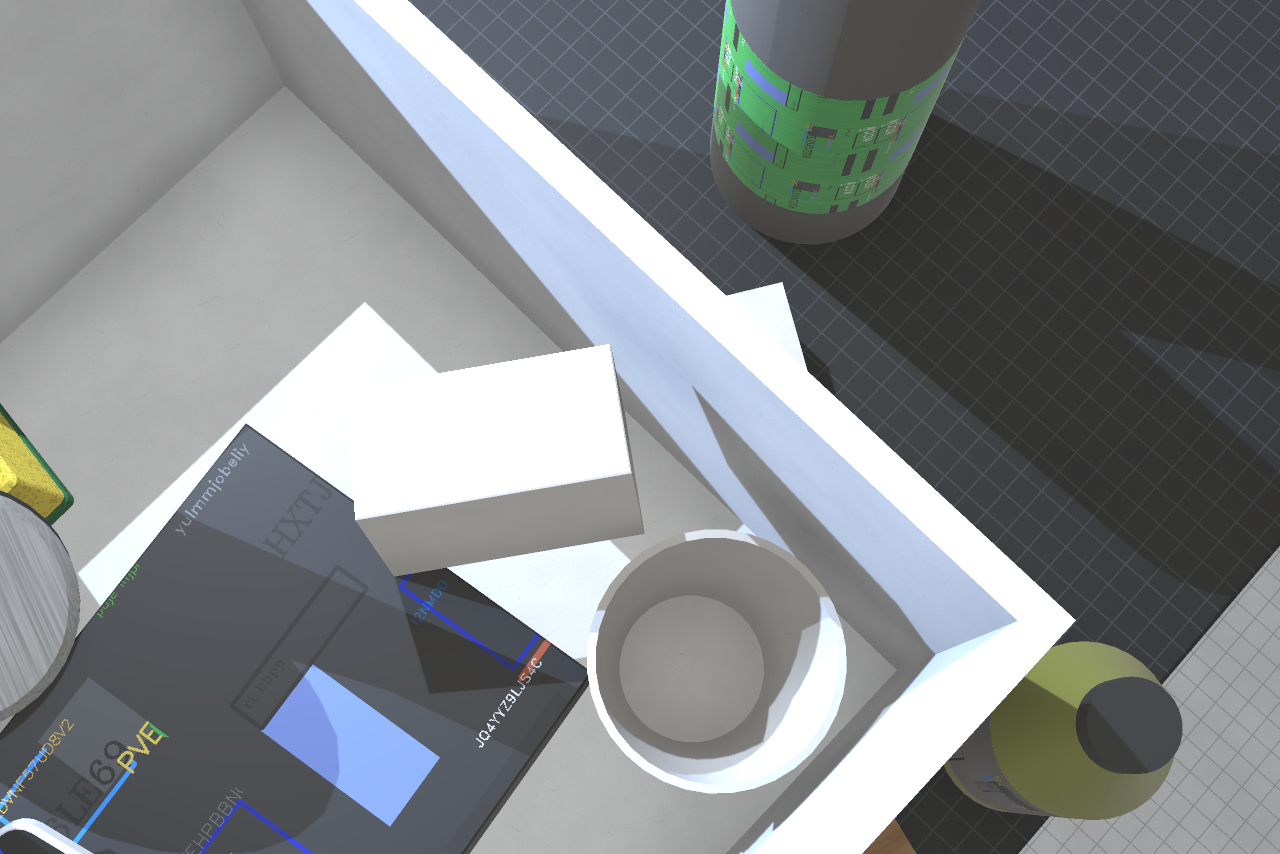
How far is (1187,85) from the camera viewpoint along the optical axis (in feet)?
2.39

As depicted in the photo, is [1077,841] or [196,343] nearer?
[196,343]

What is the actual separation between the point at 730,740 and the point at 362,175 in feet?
0.99

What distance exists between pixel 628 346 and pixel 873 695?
0.19 metres

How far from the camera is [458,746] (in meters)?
0.56

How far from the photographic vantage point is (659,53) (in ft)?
2.40

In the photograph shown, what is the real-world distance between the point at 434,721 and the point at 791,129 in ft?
0.83

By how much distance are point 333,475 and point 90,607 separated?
115 mm

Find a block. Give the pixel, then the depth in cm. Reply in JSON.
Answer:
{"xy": [493, 461], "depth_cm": 51.8}

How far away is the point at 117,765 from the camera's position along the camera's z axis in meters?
0.55

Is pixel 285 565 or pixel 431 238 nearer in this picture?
pixel 285 565

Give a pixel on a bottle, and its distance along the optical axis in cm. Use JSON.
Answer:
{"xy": [1073, 738], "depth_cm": 51.7}

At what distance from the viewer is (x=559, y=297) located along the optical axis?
24.00 inches

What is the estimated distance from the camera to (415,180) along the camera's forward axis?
0.65 metres

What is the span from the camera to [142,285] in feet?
2.31

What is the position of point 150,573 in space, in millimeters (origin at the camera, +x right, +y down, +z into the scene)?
(-174, 52, 564)

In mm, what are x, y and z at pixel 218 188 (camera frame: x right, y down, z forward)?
(-189, -107, 713)

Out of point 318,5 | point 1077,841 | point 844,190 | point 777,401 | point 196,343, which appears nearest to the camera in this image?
point 777,401

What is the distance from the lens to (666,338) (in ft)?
1.72
